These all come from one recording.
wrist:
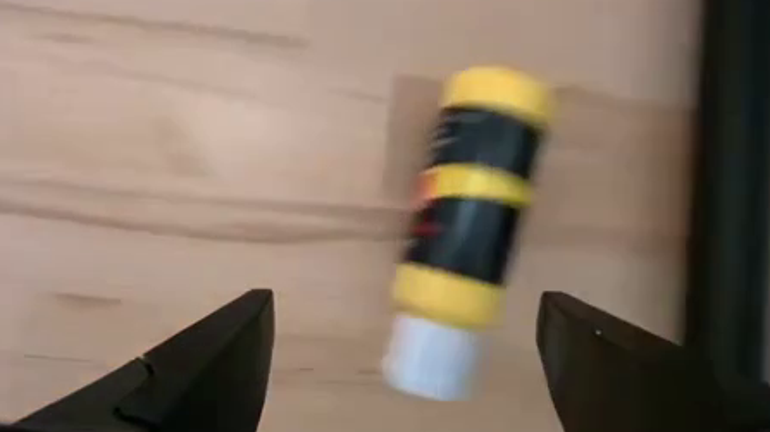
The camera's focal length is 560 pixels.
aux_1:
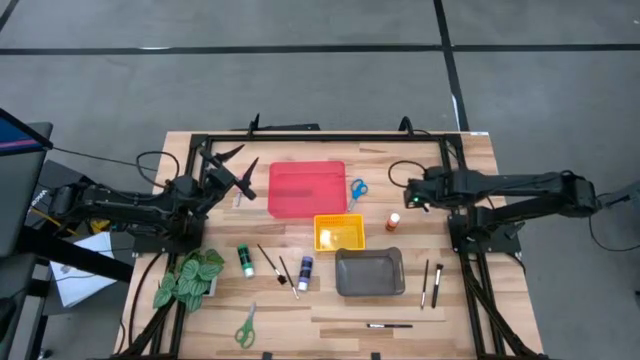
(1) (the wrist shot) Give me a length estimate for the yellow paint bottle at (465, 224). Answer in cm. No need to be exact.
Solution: 10 cm
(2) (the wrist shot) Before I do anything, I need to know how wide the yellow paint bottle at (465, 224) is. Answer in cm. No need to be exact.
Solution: 3 cm
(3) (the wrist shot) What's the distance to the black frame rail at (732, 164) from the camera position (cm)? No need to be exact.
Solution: 19 cm
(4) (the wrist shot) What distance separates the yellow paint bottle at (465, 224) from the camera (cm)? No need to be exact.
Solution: 16 cm
